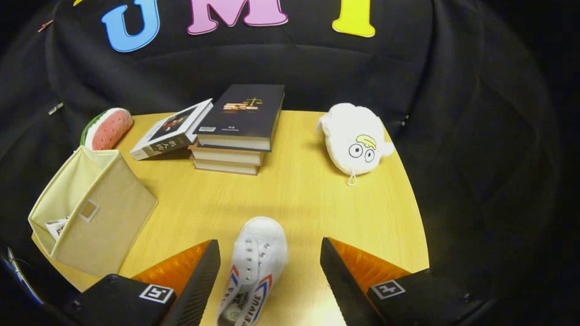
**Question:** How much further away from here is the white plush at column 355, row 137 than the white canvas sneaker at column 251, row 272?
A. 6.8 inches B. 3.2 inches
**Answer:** A. 6.8 inches

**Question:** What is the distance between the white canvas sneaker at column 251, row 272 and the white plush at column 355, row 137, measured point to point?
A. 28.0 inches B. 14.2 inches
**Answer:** B. 14.2 inches

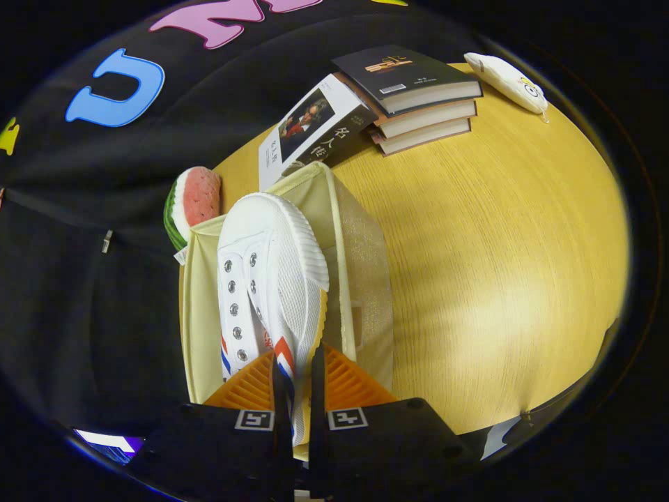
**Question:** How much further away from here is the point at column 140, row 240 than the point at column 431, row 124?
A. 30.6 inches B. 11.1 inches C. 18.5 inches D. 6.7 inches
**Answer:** C. 18.5 inches

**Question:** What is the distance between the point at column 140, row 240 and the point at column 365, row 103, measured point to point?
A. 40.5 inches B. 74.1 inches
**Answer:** A. 40.5 inches

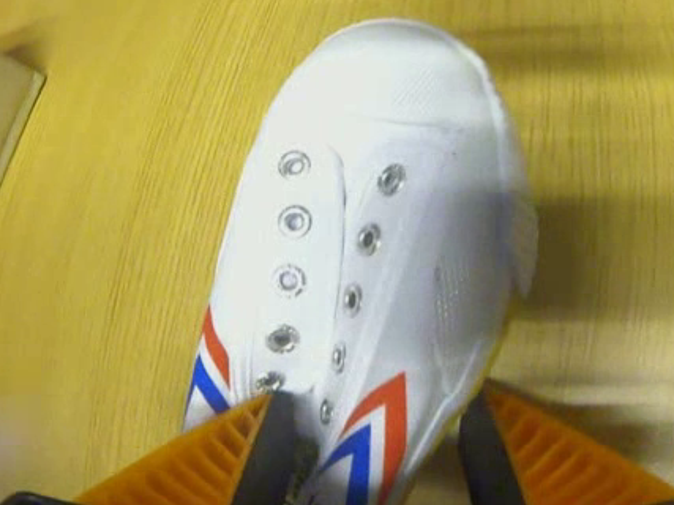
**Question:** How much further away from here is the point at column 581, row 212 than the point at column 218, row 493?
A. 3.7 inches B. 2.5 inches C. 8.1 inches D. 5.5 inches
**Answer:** B. 2.5 inches

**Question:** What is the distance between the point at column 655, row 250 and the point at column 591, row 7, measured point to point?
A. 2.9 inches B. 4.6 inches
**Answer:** B. 4.6 inches

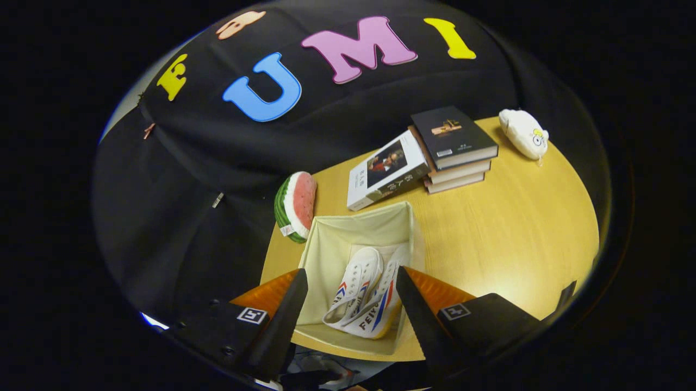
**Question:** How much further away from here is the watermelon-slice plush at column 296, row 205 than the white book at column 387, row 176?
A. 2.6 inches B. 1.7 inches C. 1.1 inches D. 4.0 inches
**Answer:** D. 4.0 inches

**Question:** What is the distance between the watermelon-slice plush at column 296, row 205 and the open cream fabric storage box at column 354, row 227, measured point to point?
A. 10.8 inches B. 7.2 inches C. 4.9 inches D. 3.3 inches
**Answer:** A. 10.8 inches

